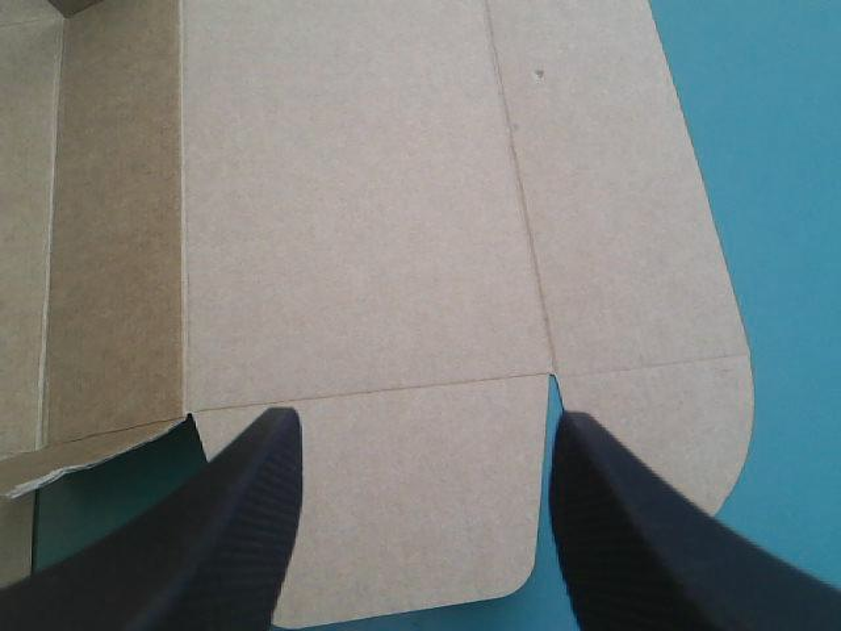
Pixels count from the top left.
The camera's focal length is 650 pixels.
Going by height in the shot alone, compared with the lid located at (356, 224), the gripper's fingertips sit lower.
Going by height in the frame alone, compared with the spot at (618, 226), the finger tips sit lower.
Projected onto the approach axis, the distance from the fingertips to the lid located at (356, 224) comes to 9.8 inches.
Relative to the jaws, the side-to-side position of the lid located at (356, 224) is 1.5 inches left.
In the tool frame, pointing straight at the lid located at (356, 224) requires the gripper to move down.
